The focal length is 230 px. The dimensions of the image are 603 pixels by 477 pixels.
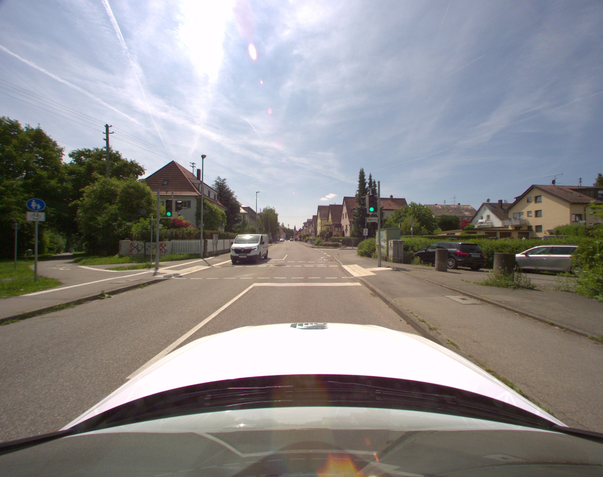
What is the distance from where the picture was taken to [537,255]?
11.2m

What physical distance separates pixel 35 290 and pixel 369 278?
10.5 meters

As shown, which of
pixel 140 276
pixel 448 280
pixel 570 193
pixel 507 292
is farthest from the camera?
pixel 570 193

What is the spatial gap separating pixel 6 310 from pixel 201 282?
460 cm

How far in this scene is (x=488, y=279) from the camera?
656 centimetres

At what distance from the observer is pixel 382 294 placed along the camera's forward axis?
5772 mm

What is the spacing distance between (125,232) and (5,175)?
49.5 feet

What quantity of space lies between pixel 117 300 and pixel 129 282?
7.75 ft

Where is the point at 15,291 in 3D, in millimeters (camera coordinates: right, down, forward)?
(-8486, 1576, 6598)

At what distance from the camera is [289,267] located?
1282 cm

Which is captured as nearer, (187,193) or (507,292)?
(507,292)

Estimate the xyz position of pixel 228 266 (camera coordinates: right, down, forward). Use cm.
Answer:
(-485, 182, 1423)

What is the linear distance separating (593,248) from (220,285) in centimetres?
1098

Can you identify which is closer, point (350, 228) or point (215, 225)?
point (215, 225)

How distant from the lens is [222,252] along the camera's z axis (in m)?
22.0

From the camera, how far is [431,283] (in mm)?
6943

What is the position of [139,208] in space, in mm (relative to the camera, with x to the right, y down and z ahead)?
(-17716, -2977, 24114)

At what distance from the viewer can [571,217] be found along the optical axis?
36.4m

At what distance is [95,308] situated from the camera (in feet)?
17.9

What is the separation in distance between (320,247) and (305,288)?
106 ft

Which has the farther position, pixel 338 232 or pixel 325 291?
pixel 338 232

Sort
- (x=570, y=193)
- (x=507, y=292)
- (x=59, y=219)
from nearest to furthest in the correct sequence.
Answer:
(x=507, y=292), (x=59, y=219), (x=570, y=193)

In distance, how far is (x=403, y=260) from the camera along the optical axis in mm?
13800
